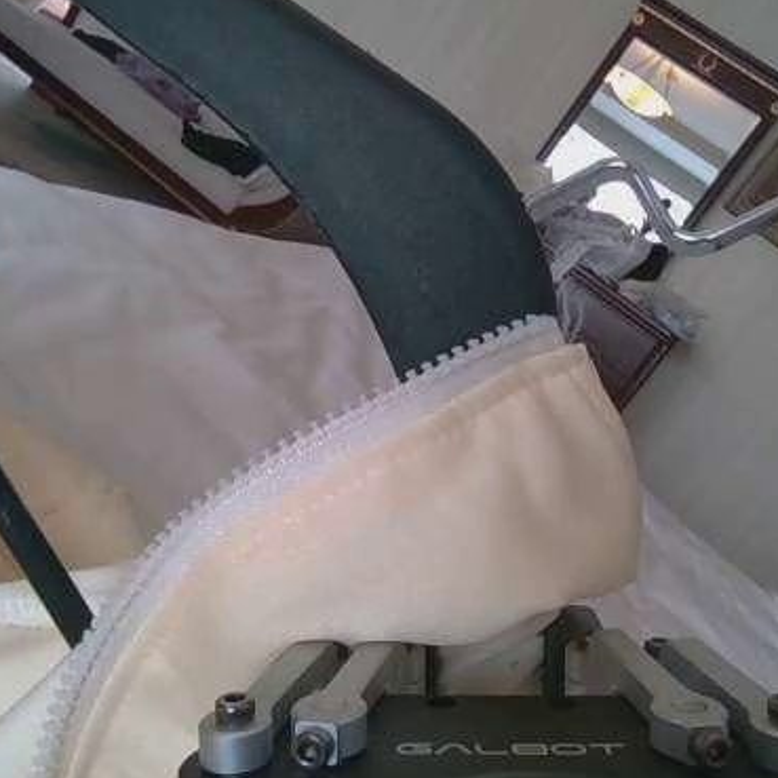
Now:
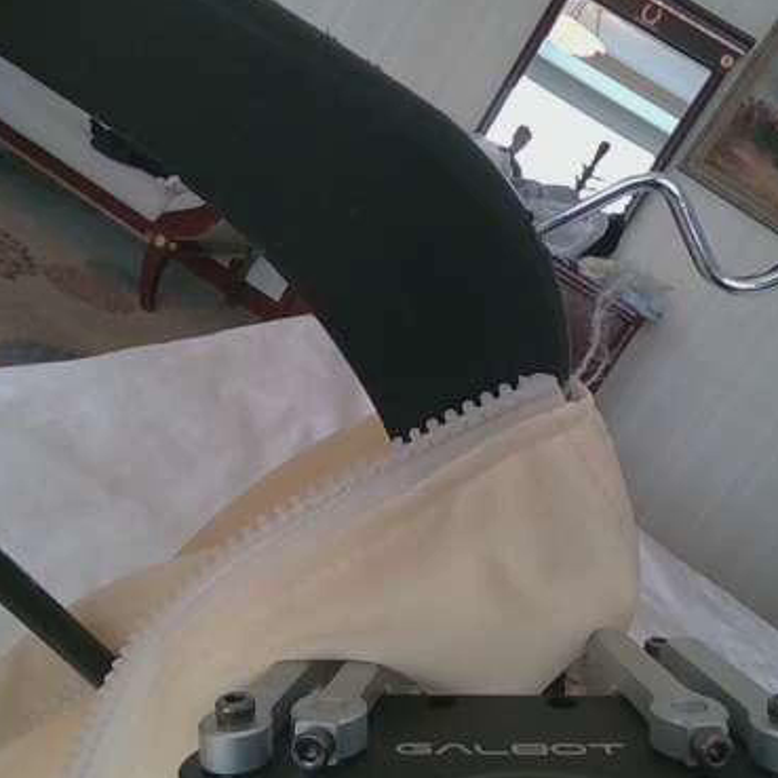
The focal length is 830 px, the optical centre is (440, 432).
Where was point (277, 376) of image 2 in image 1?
[308, 273]
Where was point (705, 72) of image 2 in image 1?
[754, 118]
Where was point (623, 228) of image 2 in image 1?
[666, 259]
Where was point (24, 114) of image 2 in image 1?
[125, 112]
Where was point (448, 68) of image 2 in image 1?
[513, 102]
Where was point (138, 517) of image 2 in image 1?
[170, 282]
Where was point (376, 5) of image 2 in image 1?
[452, 41]
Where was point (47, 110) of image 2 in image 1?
[146, 110]
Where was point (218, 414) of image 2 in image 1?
[250, 270]
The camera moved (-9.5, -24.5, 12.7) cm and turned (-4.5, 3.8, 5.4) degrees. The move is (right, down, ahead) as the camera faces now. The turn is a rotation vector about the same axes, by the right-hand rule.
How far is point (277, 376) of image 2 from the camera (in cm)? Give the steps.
Match in image 1: (308, 273)
Lens distortion: small
Corrected for the turn = (308, 273) rotated by (4.5, -3.8, -5.4) degrees = (230, 218)
Disparity in y = 218 − 376 = -158 px
Pixels from centre = 218 − 432 = -214 px
Depth = (focal length × move down − pixels from centre × move ahead) ÷ disparity = (830 × (-24.5) − (-214) × 12.7) ÷ (-158) = (-20335 − (-2717.8)) ÷ (-158) = -17617.2 ÷ (-158) = 111.5 cm
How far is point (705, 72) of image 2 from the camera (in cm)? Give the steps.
Match in image 1: (754, 118)
Lens distortion: small
Corrected for the turn = (754, 118) rotated by (4.5, -3.8, -5.4) degrees = (668, 23)
Disparity in y = 23 − 72 = -49 px
Pixels from centre = 23 − 432 = -409 px
Depth = (focal length × move down − pixels from centre × move ahead) ÷ disparity = (830 × (-24.5) − (-409) × 12.7) ÷ (-49) = (-20335 − (-5194.3)) ÷ (-49) = -15140.7 ÷ (-49) = 309.0 cm
